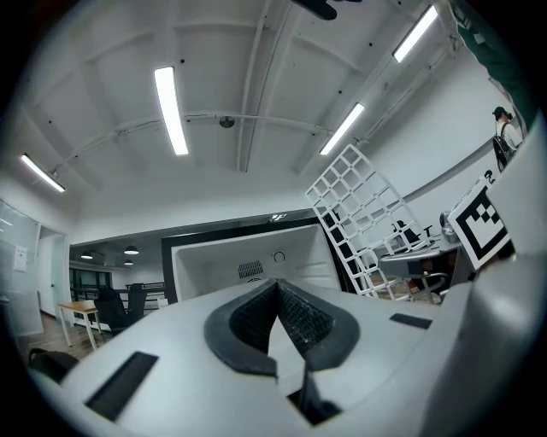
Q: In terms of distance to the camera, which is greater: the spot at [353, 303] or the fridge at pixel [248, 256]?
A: The fridge at pixel [248, 256] is further away.
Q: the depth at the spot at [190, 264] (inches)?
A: That's 11 in.
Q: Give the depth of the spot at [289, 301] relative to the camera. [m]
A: The camera is 0.09 m from the spot at [289, 301].
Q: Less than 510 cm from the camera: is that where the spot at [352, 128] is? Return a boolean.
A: True
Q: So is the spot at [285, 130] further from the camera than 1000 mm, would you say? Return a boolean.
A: True
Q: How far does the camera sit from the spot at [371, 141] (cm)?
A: It's roughly 250 cm from the lens.
